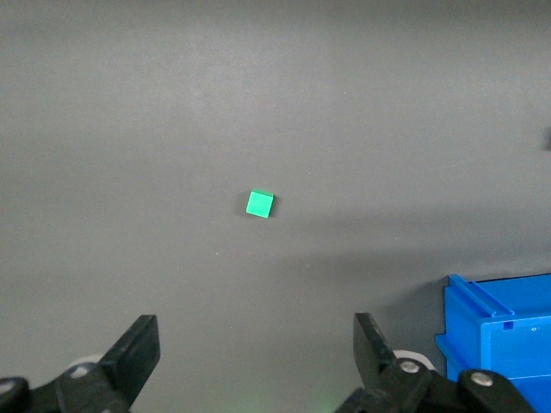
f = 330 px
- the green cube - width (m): 0.035
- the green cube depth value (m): 0.529
